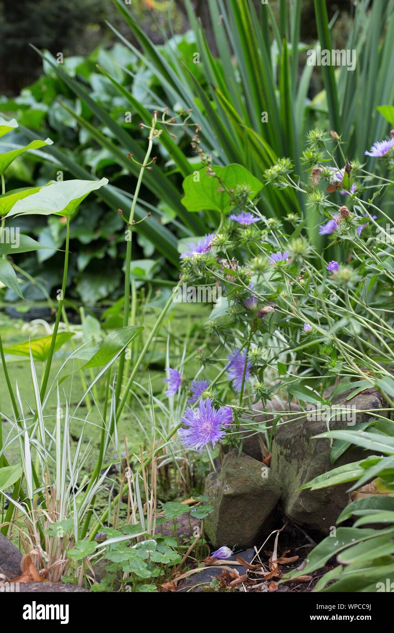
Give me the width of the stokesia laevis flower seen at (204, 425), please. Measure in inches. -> ~3.0 in
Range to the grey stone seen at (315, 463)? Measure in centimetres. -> ~115.0 cm
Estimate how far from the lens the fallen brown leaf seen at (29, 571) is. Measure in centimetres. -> ~103.7 cm
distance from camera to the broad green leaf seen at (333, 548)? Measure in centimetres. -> ~95.4 cm
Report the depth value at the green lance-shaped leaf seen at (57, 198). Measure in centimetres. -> ~108.4 cm
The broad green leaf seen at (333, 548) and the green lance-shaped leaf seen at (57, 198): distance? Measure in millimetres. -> ~538 mm
